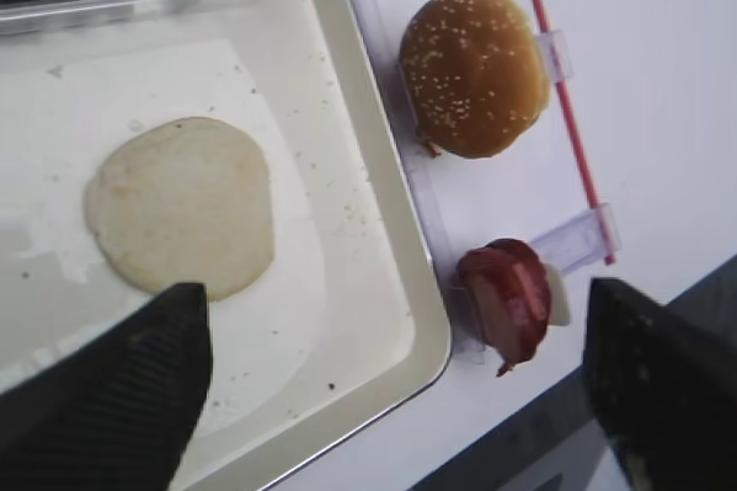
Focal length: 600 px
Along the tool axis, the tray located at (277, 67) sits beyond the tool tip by 23.0 centimeters.
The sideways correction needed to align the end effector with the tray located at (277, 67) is 6.3 centimeters left.
